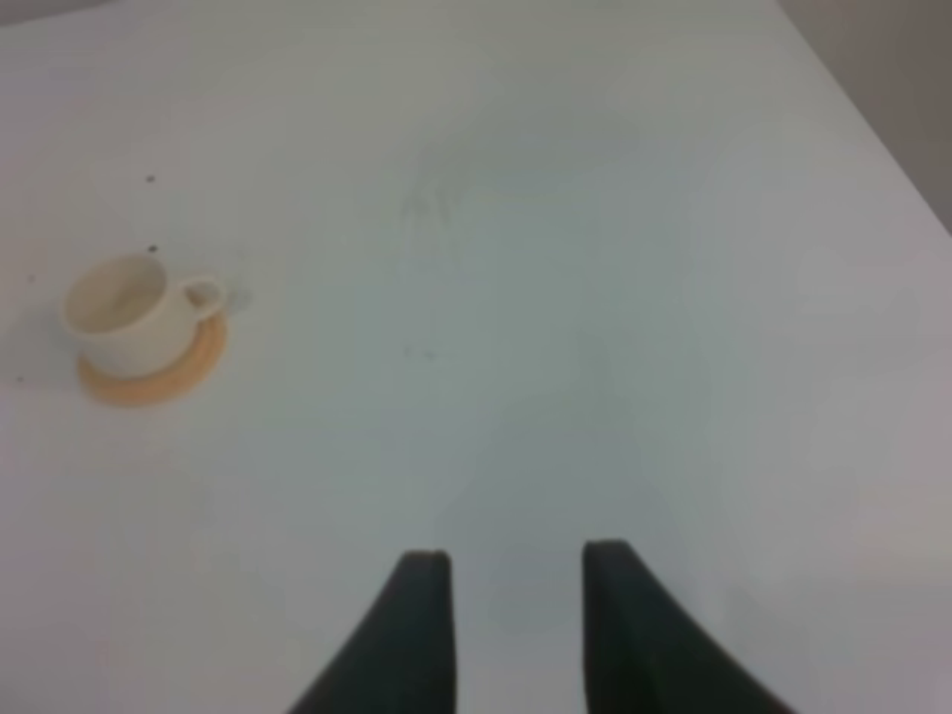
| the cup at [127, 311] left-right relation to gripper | left |
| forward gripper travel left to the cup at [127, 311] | 35.3 centimeters |
